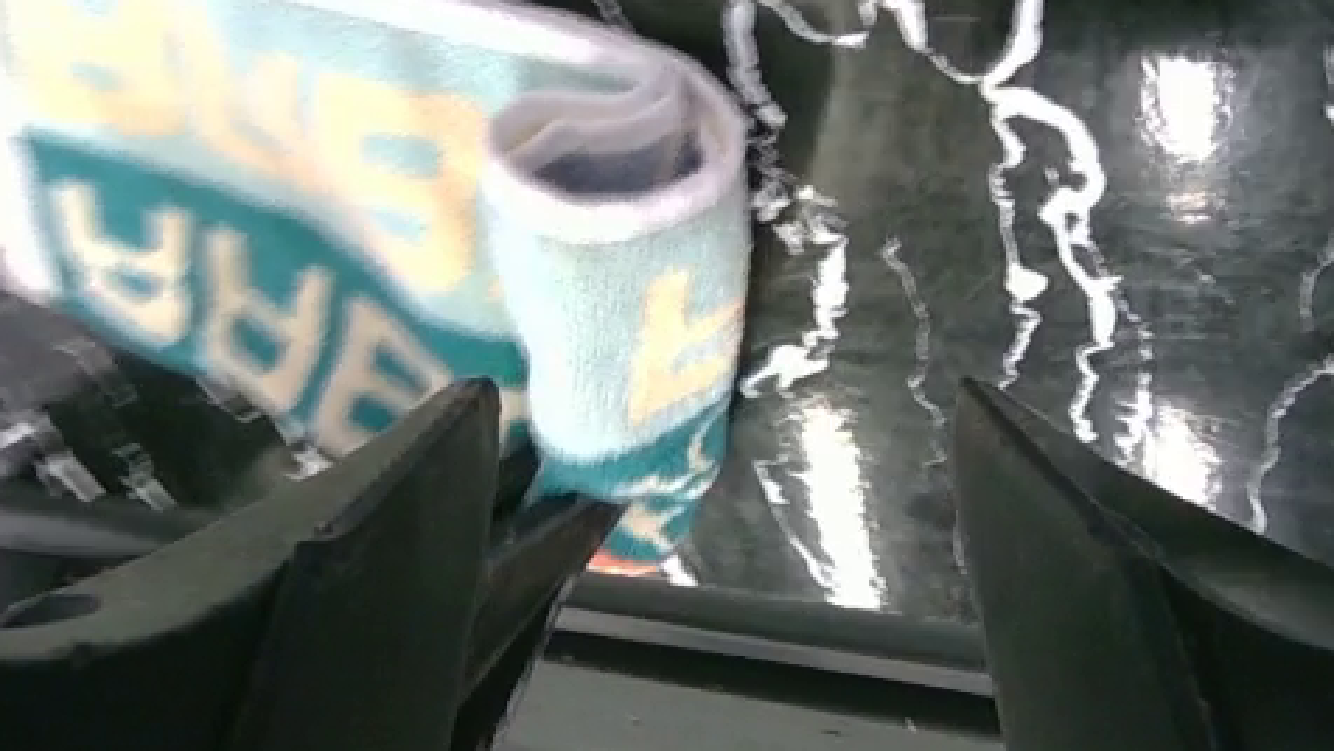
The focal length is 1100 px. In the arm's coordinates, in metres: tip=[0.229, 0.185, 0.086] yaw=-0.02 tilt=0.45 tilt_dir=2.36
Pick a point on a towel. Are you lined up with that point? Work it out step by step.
Towel: at (326, 180)
Where the gripper would land: (861, 157)
Gap right in the image ~ -0.108 m
Gap up in the image ~ -0.010 m
Image right, in the arm's axes = (cos(yaw), sin(yaw)) = (cos(-0.02), sin(-0.02)) = (1.000, -0.020)
Image up, in the arm's axes = (-sin(yaw), cos(yaw)) = (0.020, 1.000)
Move = gap right * image right + gap up * image up = -0.108 * (1.000, -0.020) + (-0.010) * (0.020, 1.000) = (-0.108, -0.008) m
Goal = tip + move = (0.229, 0.185) + (-0.108, -0.008) = (0.121, 0.177) m
Length of the move = sqrt((-0.108)**2 + (-0.008)**2) = 0.108 m
Lined up (within 0.02 m)? 0.108 >= 0.02, so no
